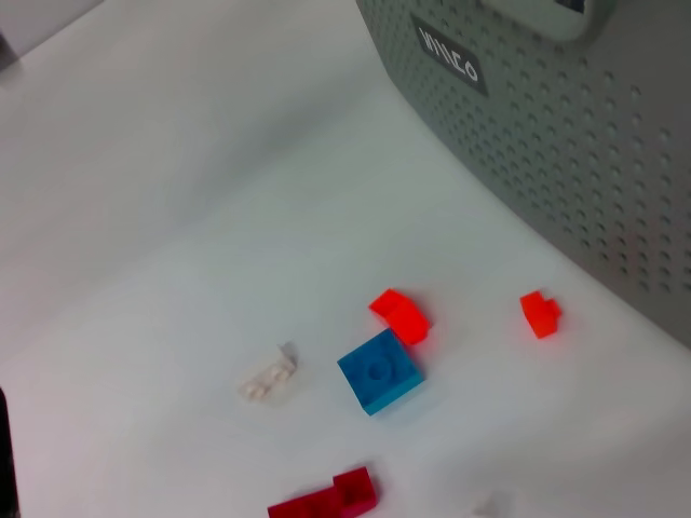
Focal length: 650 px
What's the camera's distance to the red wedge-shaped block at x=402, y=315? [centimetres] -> 32.7
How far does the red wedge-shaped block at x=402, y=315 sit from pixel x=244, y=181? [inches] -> 7.0
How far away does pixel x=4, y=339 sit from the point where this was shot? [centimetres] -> 45.8
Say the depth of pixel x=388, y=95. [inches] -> 17.4
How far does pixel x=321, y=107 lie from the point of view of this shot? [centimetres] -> 46.3
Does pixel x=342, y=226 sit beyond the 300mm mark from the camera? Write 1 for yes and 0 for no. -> 1
